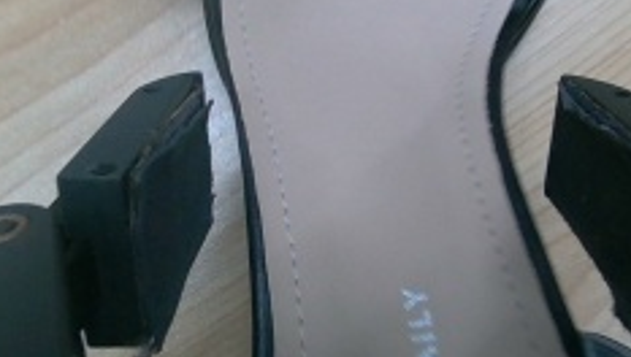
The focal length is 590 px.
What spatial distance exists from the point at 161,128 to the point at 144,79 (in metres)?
0.06

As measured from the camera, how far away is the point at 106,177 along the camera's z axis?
7.3 centimetres

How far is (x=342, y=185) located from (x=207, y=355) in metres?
0.05

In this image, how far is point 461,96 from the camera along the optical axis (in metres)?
0.11

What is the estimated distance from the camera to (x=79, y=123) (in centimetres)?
13.5

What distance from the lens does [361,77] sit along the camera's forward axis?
113 mm

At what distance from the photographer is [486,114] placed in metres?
0.11

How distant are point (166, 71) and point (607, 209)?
0.10 metres

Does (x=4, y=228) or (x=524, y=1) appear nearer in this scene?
(x=4, y=228)

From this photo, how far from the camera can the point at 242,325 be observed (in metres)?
0.13

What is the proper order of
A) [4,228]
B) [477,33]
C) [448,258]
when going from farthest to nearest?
[477,33] → [448,258] → [4,228]

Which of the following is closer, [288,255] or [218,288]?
[288,255]

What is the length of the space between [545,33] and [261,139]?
3.11 inches

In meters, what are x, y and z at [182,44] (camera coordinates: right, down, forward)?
(-0.031, -0.032, 0.138)

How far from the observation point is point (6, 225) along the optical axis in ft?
0.24

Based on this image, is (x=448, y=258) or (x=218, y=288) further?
(x=218, y=288)

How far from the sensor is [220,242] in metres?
0.13

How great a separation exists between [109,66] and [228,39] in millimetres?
36

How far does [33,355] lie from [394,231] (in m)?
0.06

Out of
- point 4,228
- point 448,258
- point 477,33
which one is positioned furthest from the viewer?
point 477,33

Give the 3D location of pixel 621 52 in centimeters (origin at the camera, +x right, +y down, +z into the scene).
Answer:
(7.5, -3.1, 13.9)

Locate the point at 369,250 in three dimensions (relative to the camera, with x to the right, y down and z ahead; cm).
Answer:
(0.9, 1.1, 9.6)

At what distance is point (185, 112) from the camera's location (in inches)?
3.57
